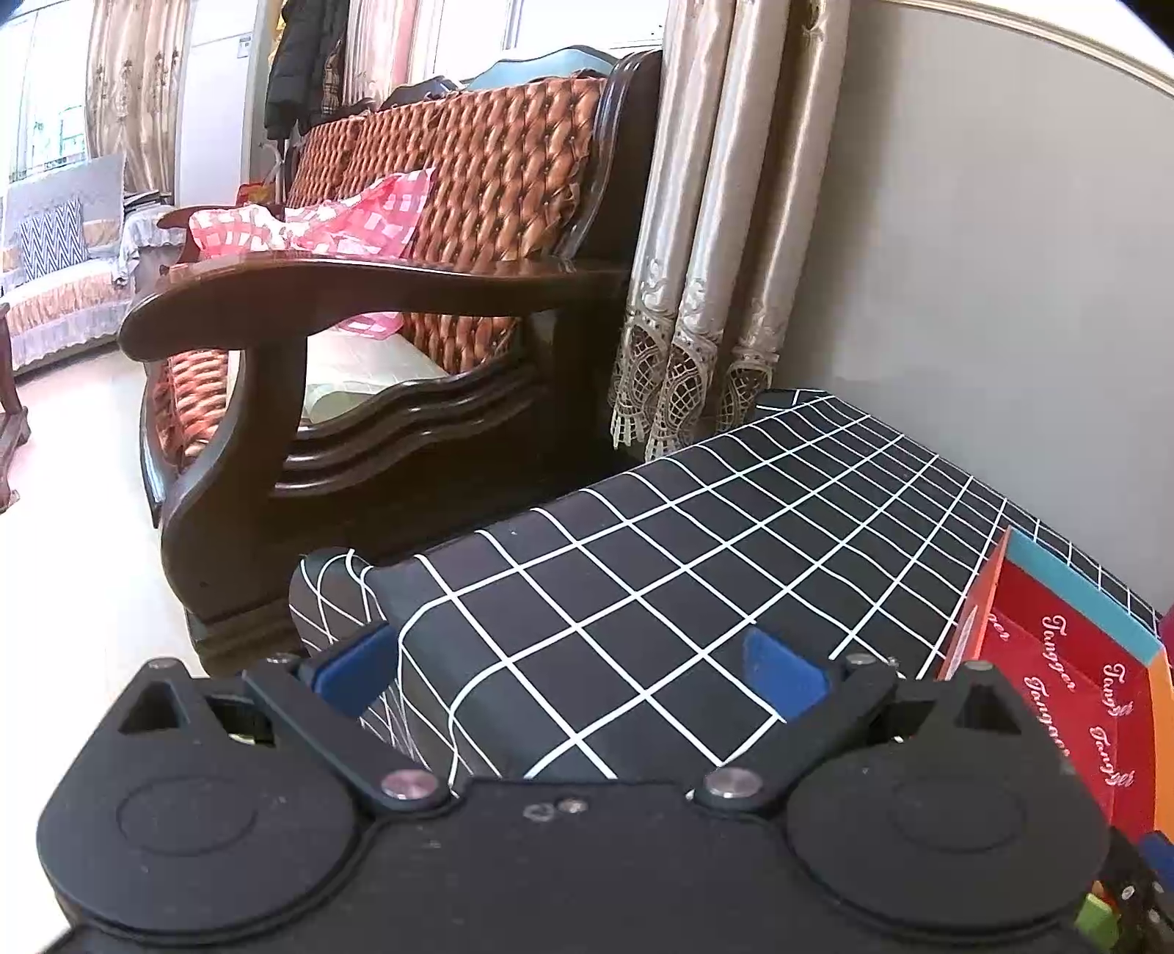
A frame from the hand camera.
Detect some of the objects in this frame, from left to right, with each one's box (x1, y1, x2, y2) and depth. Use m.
- brown wooden sofa: [120, 52, 660, 674], 0.553 m
- pink checkered cloth: [189, 168, 433, 341], 0.899 m
- beige curtain: [611, 0, 850, 459], 0.425 m

